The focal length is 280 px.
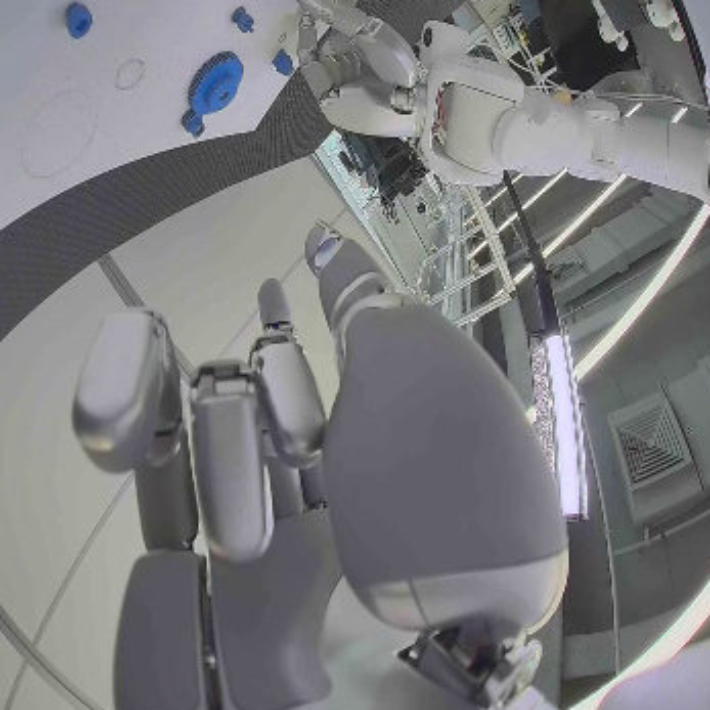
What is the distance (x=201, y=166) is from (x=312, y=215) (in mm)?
1059

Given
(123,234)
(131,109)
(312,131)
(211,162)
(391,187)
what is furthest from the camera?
(391,187)

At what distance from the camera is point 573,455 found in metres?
0.484

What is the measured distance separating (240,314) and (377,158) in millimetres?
1396

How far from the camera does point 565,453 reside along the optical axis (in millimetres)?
499

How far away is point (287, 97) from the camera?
1.175ft

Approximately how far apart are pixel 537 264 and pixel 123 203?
90.9 cm

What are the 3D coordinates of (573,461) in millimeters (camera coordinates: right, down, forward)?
(478, 190, 479)

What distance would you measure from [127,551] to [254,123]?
4.185 ft

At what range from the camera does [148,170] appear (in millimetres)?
239

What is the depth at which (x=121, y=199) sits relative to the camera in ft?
0.756

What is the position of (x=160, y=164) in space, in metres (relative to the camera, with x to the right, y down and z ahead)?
(-0.234, -0.182, 0.251)

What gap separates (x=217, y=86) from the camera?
19.7 centimetres

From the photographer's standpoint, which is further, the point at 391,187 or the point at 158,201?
the point at 391,187

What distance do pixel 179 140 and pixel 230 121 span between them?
8.4cm

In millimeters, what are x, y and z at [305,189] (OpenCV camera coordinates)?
(-250, -677, 1297)

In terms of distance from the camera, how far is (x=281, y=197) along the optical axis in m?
1.207

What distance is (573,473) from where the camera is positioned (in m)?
0.469

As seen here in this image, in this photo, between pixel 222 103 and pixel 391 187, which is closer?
pixel 222 103

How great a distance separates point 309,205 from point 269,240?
0.291m

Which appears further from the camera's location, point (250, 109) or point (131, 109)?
point (250, 109)

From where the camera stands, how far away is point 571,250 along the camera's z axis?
309.9cm

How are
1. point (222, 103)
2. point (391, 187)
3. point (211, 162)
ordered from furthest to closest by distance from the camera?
point (391, 187), point (211, 162), point (222, 103)
